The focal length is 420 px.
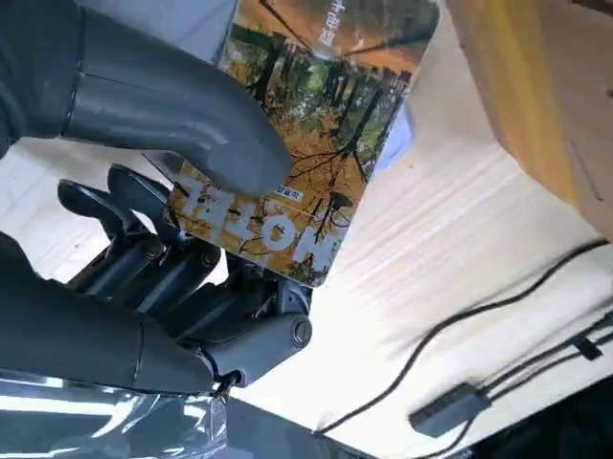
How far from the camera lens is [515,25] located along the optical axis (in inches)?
5.49

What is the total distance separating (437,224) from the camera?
0.257m

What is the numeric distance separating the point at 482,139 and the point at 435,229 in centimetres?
6.1

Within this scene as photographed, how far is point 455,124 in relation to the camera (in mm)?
214

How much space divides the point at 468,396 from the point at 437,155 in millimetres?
301

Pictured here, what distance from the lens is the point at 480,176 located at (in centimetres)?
24.2

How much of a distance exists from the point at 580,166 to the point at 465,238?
4.72 inches

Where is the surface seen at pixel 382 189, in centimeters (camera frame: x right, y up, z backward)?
(4.0, 2.1, -22.6)

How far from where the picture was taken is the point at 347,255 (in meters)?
0.250

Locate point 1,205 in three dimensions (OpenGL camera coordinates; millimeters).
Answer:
(-144, 12, -184)

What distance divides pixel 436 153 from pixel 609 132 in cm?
9.7

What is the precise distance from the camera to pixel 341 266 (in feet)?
0.835

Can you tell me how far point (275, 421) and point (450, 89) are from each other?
29.9cm

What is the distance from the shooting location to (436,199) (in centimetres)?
24.3

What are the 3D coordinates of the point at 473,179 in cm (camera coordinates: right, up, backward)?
(9.4, 2.8, -24.1)

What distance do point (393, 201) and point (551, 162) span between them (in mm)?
77

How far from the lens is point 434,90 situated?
0.198 meters

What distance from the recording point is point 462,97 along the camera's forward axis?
0.204 meters
